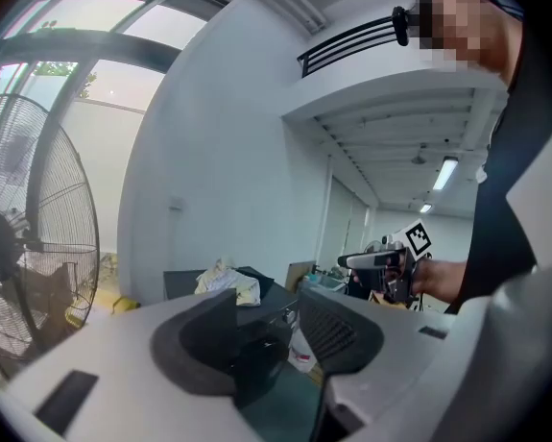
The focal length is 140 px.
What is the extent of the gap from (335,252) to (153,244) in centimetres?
335.6

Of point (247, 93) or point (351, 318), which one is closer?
point (351, 318)

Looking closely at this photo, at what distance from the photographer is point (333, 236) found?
9.883ft

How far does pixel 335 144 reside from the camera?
211.5cm

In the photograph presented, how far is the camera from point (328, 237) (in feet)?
9.330

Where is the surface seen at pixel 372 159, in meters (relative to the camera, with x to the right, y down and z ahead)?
(1.831, -1.132, 2.332)

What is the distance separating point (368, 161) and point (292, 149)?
6.118ft

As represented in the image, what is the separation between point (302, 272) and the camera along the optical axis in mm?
1991

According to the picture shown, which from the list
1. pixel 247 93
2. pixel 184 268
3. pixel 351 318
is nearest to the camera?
pixel 351 318

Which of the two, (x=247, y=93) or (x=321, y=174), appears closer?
(x=247, y=93)

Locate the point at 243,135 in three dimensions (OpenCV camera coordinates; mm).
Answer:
(-281, -763, 1141)

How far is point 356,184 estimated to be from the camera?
10.746ft

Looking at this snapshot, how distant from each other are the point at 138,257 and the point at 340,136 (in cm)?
275.2

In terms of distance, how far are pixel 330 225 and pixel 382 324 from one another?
9.773ft

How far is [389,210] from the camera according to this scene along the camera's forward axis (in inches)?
178.02

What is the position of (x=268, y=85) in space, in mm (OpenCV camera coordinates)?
(-60, -1462, 1215)

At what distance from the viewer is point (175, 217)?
0.872 m

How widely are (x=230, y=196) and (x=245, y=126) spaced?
0.658 meters

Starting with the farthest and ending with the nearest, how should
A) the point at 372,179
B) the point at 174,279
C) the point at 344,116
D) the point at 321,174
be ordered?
1. the point at 372,179
2. the point at 321,174
3. the point at 344,116
4. the point at 174,279

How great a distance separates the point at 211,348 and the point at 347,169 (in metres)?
3.240

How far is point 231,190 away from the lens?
1.146 m

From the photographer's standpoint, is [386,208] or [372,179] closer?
[372,179]

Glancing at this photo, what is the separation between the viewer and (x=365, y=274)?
266mm
